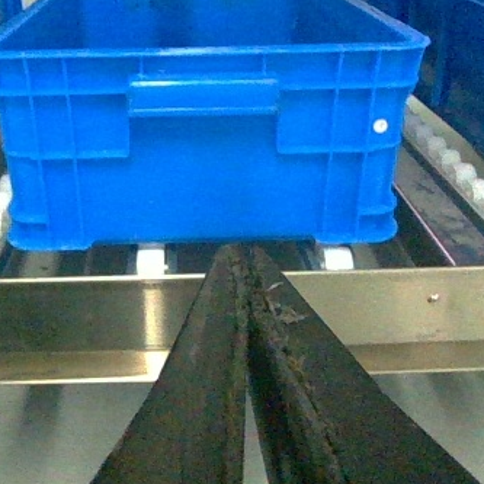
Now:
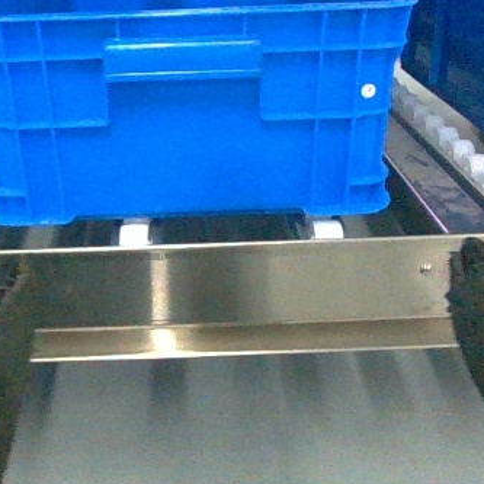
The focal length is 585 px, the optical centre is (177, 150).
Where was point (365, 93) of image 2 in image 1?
[377, 129]
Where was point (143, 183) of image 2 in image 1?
[160, 211]
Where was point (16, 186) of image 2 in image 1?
[38, 213]
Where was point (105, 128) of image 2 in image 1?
[125, 159]
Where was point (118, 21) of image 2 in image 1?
[142, 58]
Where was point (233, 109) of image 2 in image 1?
[250, 143]
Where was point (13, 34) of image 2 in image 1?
[39, 69]
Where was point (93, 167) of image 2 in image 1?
[113, 196]
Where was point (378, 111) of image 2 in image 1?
[390, 145]
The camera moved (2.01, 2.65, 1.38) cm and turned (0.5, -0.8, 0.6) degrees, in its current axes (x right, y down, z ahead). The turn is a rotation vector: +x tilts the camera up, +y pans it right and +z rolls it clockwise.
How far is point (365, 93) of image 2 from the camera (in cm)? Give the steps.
Same point in image 1: (377, 129)
Lens distortion: small
Without the rotation = (377, 129) rotated by (-0.5, 0.8, -0.6) degrees = (386, 132)
Shift in y = 132 - 93 = 39 px
Pixels from centre = 132 - 150 = -18 px
Depth = (focal length * move down - pixels from centre * move ahead) / shift = (585 * 2.65 - (-18) * 1.38) / 39 = (1550.25 - (-24.84)) / 39 = 1575.09 / 39 = 40.4 cm
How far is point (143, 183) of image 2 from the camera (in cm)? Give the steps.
Same point in image 1: (160, 211)
Lens distortion: small
Without the rotation = (160, 211) rotated by (-0.5, 0.8, -0.6) degrees = (169, 216)
Shift in y = 216 - 183 = 33 px
Pixels from centre = 216 - 150 = 66 px
Depth = (focal length * move down - pixels from centre * move ahead) / shift = (585 * 2.65 - 66 * 1.38) / 33 = (1550.25 - 91.08) / 33 = 1459.17 / 33 = 44.2 cm
